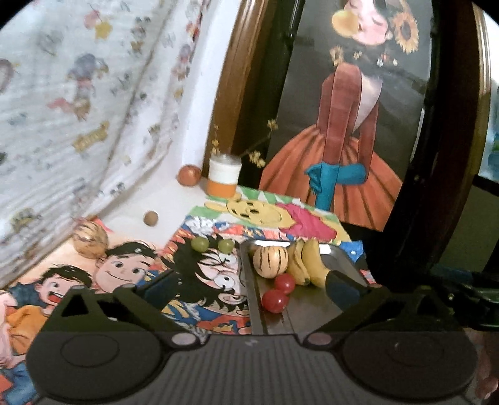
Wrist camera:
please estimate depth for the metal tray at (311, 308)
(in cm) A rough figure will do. Estimated at 28 centimetres.
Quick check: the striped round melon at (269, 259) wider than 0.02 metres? Yes.
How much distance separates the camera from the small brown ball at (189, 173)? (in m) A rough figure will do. The small brown ball at (189, 173) sits about 0.60 metres away.
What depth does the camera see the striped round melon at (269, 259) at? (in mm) It's 311 millimetres away.
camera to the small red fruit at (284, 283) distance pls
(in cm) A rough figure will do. 30 centimetres, roughly.
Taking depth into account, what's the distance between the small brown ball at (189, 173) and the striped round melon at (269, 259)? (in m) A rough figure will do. Just about 0.39 metres.
